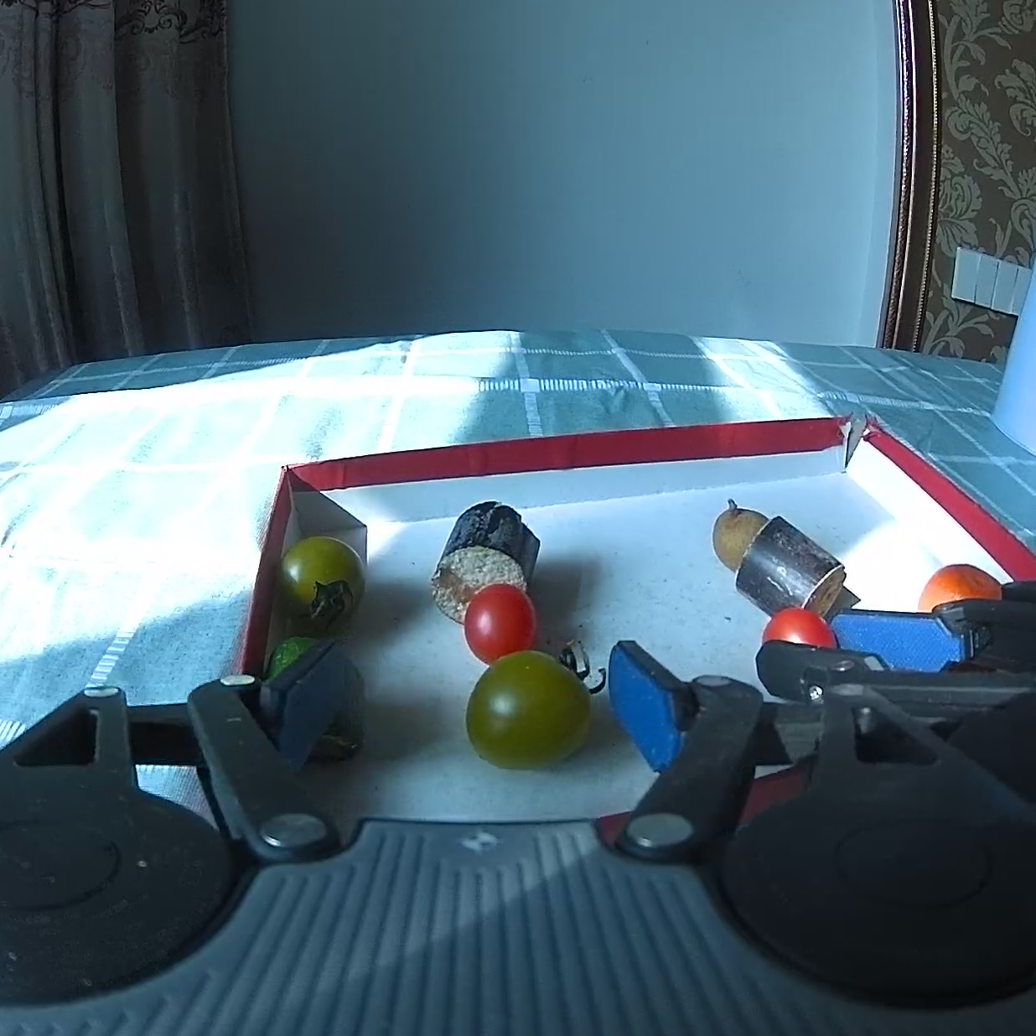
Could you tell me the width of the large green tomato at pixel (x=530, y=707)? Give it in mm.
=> 33mm
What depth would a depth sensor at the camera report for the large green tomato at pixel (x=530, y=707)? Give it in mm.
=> Close to 152mm.
